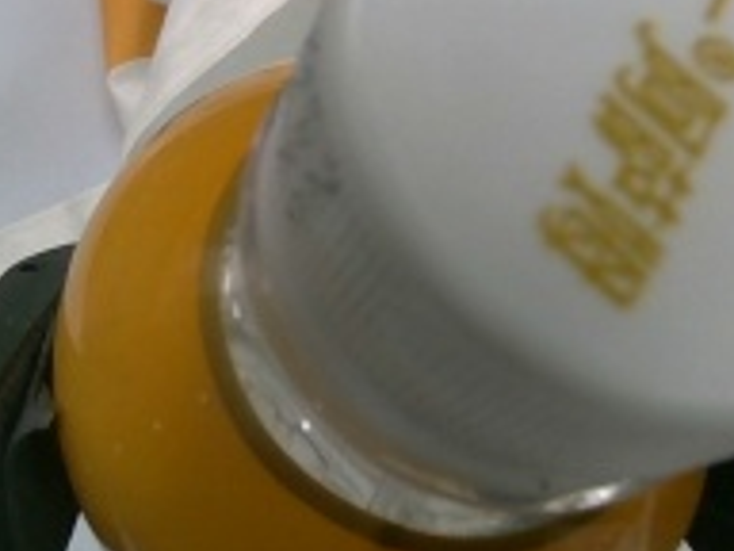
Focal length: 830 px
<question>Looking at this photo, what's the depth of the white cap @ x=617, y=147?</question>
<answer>4.4 cm.</answer>
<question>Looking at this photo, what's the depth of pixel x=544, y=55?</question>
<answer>4.4 cm.</answer>
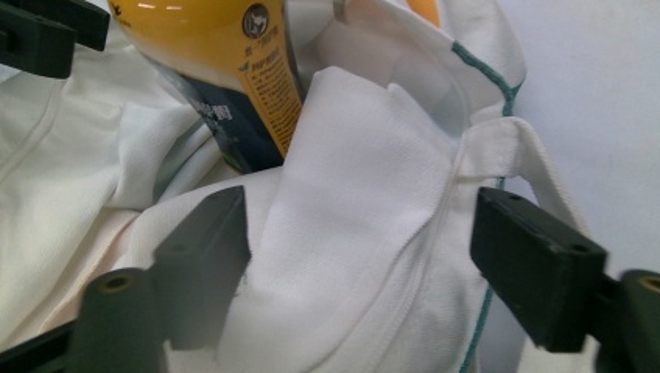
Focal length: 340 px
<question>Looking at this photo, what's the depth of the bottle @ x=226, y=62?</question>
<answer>11.7 cm.</answer>
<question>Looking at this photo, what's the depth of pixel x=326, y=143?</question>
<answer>14.3 cm.</answer>
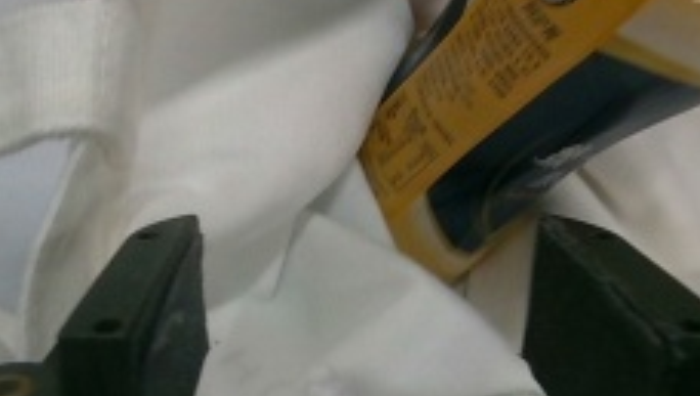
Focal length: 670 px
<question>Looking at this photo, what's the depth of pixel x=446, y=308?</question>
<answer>15.1 cm.</answer>
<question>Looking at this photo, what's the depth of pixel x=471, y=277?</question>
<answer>19.8 cm.</answer>
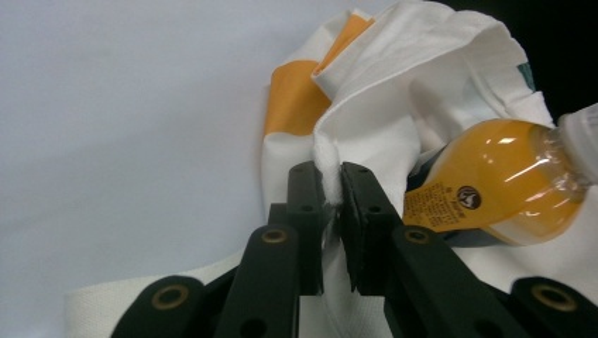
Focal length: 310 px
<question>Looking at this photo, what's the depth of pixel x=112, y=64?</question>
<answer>20.5 cm.</answer>
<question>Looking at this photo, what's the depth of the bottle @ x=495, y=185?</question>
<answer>12.4 cm.</answer>
